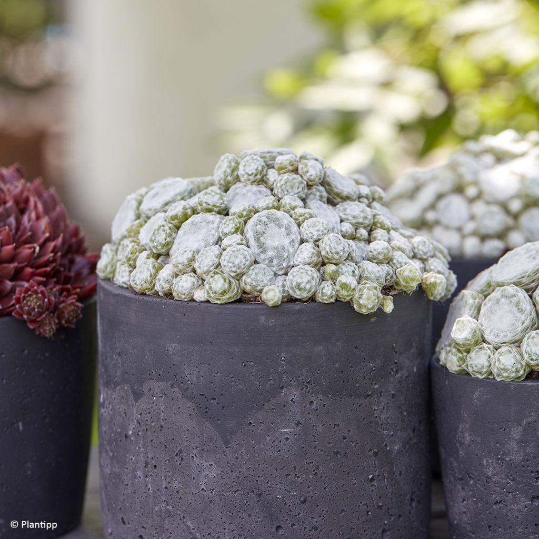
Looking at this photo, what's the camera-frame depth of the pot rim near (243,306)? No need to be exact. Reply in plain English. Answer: 41 cm.
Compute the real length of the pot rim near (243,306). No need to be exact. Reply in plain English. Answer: Approximately 12 cm.
